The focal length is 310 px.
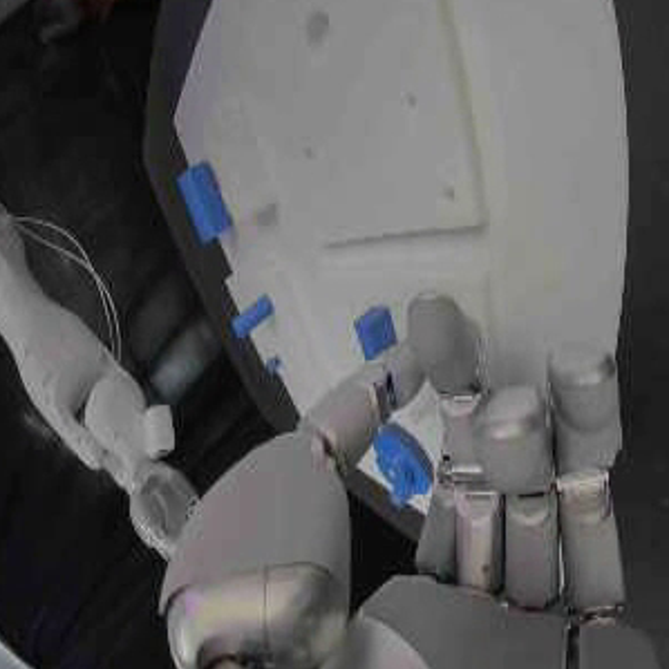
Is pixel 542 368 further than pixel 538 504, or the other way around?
pixel 542 368

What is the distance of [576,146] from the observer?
0.07 m

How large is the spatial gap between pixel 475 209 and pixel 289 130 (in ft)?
0.37

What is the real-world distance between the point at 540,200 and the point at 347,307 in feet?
0.44

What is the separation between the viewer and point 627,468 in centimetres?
8.6

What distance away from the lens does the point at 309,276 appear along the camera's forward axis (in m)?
0.23

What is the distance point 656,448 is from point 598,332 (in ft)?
0.17

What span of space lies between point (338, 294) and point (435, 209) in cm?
10.0

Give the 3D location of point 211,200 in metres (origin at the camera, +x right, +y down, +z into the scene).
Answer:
(-0.118, -0.103, 0.278)

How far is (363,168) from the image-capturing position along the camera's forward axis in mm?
132

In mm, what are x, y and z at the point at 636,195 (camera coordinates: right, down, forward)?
(84, -39, 58)

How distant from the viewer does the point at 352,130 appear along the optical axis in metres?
0.13

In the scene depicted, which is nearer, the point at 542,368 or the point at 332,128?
the point at 542,368

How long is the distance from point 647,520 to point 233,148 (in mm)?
324

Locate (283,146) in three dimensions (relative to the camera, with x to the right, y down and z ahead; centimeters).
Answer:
(-3.3, -8.9, 17.3)

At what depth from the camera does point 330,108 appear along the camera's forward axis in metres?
0.13

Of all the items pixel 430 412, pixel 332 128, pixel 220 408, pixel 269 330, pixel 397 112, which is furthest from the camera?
pixel 220 408

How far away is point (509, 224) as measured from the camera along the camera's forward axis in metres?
0.10

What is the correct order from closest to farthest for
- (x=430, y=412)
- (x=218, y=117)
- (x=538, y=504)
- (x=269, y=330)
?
(x=538, y=504)
(x=430, y=412)
(x=218, y=117)
(x=269, y=330)

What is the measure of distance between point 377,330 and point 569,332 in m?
0.09

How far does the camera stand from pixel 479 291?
116mm

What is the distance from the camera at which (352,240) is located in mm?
171

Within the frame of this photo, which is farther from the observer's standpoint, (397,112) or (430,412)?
(430,412)
